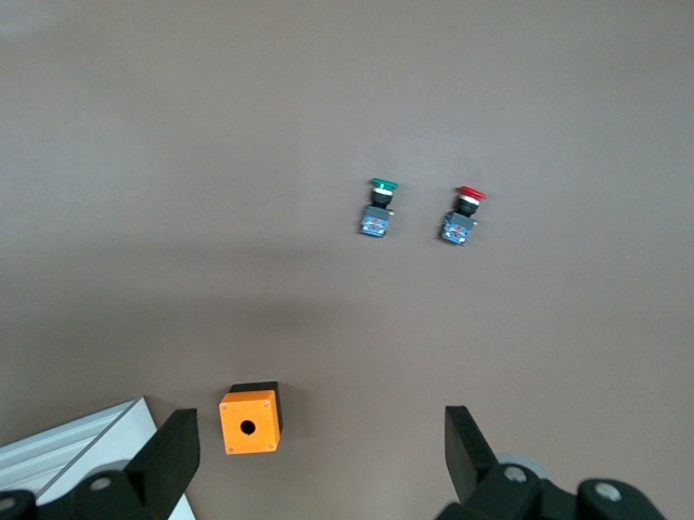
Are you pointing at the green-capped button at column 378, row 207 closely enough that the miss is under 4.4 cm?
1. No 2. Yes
1

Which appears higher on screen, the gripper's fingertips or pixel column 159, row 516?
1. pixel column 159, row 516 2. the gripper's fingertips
2

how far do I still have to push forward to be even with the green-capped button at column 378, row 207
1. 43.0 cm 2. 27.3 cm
1

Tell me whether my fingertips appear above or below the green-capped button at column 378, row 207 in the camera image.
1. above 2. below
2

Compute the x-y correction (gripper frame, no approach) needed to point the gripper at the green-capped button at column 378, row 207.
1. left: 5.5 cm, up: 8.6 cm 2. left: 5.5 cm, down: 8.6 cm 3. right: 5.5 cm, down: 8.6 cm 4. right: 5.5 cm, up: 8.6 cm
4

